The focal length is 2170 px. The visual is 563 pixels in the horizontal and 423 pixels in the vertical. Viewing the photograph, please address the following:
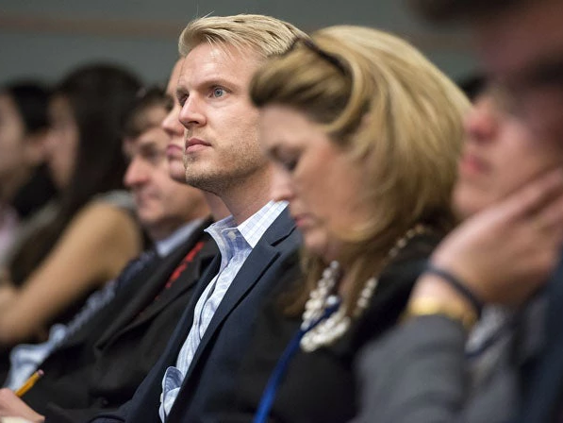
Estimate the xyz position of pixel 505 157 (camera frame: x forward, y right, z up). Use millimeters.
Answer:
(2561, 265, 64)

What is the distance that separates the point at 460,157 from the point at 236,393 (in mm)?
603

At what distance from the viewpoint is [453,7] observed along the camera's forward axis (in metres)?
2.34

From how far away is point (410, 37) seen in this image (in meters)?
10.8

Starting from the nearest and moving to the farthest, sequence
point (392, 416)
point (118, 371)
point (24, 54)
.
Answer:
point (392, 416) < point (118, 371) < point (24, 54)

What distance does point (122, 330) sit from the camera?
17.2ft

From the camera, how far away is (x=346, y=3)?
10.6 meters

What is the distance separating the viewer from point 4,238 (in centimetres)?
918

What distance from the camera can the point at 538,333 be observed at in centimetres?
243

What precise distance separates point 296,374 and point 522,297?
588mm

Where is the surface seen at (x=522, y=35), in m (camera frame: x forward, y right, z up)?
(2.28, 0.25, 0.18)

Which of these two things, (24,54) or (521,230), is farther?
(24,54)

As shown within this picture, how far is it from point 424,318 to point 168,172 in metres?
3.41

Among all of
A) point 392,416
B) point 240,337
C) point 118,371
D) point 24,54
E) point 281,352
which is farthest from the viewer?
point 24,54

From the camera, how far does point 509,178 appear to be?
101 inches

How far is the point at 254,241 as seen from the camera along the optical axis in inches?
173

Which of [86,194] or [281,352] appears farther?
[86,194]

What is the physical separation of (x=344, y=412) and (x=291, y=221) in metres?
1.28

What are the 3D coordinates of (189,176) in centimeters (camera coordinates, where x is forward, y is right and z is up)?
(460, -20, 7)

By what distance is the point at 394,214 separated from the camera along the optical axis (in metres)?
3.10

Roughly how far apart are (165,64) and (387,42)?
8.02m

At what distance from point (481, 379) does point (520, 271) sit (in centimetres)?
14
